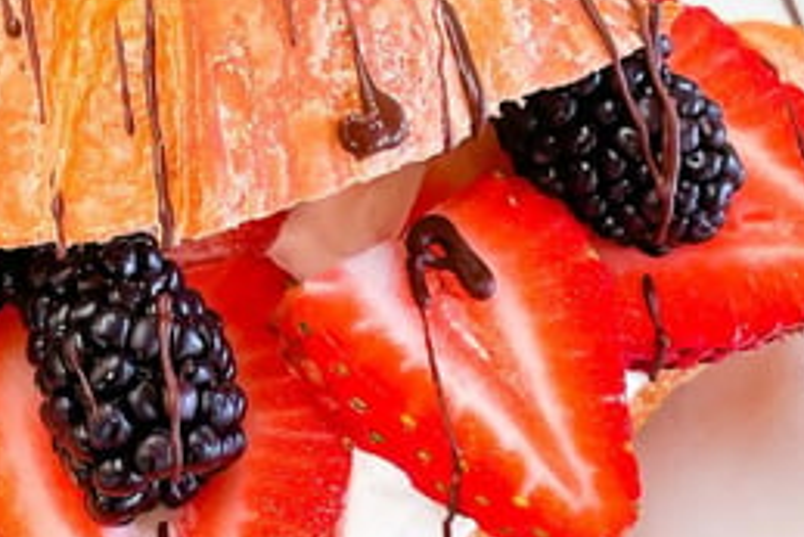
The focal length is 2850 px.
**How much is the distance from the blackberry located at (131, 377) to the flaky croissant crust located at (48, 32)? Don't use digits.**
four centimetres

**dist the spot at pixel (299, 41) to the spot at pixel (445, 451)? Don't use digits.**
five centimetres

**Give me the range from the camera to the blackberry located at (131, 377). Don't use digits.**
twenty-eight centimetres

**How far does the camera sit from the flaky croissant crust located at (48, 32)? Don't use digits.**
thirty centimetres

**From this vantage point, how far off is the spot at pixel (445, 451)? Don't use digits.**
thirty centimetres

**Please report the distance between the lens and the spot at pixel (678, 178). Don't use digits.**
thirty-one centimetres

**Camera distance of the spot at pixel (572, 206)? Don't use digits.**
thirty-two centimetres

